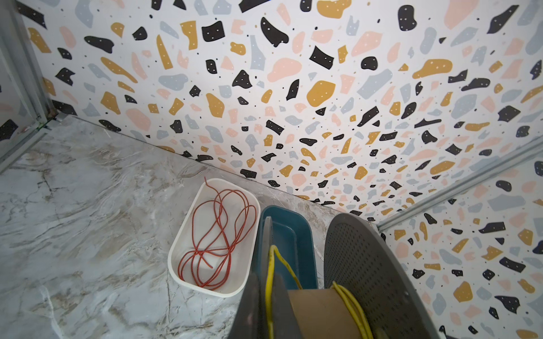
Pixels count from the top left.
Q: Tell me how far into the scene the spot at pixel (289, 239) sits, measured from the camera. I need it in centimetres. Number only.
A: 57.8
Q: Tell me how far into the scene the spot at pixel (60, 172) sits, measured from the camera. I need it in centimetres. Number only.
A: 39.9
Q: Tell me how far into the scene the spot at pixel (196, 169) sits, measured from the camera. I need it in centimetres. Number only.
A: 55.8
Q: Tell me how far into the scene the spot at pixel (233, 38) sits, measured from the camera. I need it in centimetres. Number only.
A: 36.7
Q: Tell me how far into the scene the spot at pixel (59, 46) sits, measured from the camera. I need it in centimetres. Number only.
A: 37.4
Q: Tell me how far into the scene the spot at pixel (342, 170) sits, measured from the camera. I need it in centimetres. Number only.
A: 64.0
